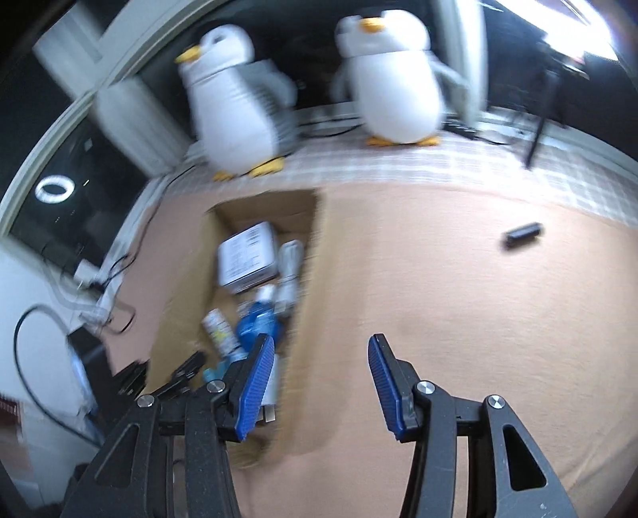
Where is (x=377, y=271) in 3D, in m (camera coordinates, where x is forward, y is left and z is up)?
(0.246, -0.058, 0.004)

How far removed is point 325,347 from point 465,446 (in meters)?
0.17

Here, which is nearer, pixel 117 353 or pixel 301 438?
pixel 301 438

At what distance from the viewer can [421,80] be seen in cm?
21.2

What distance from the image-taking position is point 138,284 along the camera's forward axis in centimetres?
39.3

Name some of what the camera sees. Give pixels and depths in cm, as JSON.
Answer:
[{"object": "small cylinder", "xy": [522, 235], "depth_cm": 19.2}]

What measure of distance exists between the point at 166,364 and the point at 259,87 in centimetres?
39.9

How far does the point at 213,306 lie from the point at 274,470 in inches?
8.30

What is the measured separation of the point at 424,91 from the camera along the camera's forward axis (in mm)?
223

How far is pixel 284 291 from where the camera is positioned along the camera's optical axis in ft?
0.80

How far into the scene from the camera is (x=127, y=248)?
1.566 feet

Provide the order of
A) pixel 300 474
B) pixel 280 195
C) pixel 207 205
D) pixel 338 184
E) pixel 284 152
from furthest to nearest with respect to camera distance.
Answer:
1. pixel 207 205
2. pixel 284 152
3. pixel 338 184
4. pixel 280 195
5. pixel 300 474

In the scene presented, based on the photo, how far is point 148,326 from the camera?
1.091ft

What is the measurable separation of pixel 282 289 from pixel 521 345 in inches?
9.63

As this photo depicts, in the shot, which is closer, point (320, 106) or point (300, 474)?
point (300, 474)

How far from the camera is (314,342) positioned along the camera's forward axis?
226 millimetres

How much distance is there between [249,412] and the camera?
0.241 feet

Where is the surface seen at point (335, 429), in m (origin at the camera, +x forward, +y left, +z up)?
(0.194, -0.014, -0.140)
